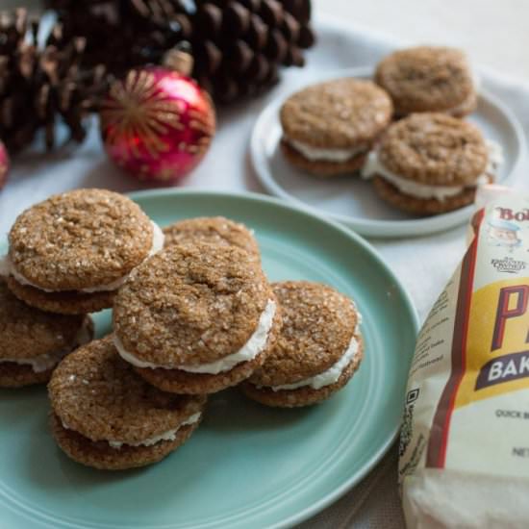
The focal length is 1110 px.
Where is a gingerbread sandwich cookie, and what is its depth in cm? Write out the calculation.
Position in the image: (196, 317)
Edges: (115, 339), (275, 300)
Size in pixels = sqrt((275 - 115)**2 + (339 - 300)**2) = 165 px
Real size ~ 6.5 cm
Depth = focal length * real size / size in pixels = 1110 * 6.5 / 165 = 43.7 cm
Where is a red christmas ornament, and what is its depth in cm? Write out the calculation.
Position in the image: (158, 121)
Edges: (143, 179), (176, 50)
Size in pixels = sqrt((176 - 143)**2 + (179 - 50)**2) = 133 px
Real size ~ 6.9 cm
Depth = focal length * real size / size in pixels = 1110 * 6.9 / 133 = 57.6 cm
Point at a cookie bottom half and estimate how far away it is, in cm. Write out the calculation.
Position in the image: (113, 455)
Edges: (58, 443), (183, 443)
Size in pixels = 183 - 58 = 125 px
Real size ~ 5.0 cm
Depth = focal length * real size / size in pixels = 1110 * 5.0 / 125 = 44.4 cm
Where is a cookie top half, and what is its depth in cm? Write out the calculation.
Position in the image: (113, 398)
Edges: (52, 377), (188, 417)
Size in pixels = sqrt((188 - 52)**2 + (417 - 377)**2) = 142 px
Real size ~ 5.7 cm
Depth = focal length * real size / size in pixels = 1110 * 5.7 / 142 = 44.6 cm
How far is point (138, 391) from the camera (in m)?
0.44
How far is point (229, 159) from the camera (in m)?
0.62
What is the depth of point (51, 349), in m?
0.47
